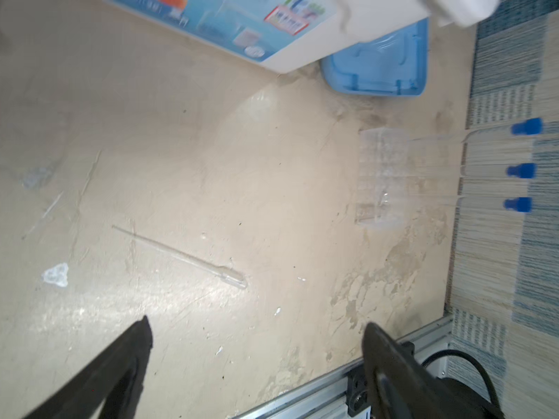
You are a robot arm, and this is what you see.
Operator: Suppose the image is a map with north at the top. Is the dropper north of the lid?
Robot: No
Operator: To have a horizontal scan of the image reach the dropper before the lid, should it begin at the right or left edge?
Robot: Left
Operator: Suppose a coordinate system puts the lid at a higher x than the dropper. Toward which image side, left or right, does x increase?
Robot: Right
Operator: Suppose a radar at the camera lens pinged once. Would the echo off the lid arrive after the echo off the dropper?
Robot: Yes
